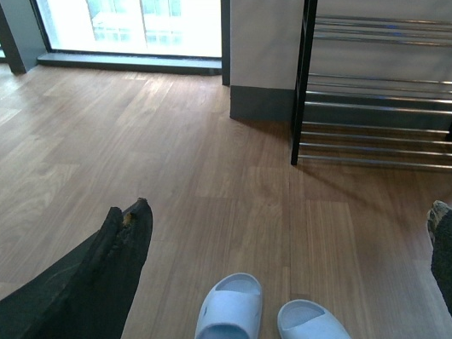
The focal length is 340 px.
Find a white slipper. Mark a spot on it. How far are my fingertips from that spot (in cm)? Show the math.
Where the fingertips would meet: pixel (286, 209), depth ≈ 10.2 cm
White slipper: pixel (231, 311), depth ≈ 50.9 cm
Ahead = object depth - fingertip depth = 50.9 - 10.2 = 40.7 cm
Right of the fingertips ≈ -4.6 cm
Down from the fingertips ≈ 24.0 cm
Straight-line distance = √(ahead² + right² + down²) = √(40.7² + (-4.6)² + 24.0²) = 47.5 cm
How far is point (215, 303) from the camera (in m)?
0.525
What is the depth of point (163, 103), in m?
1.178
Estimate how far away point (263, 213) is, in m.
0.754
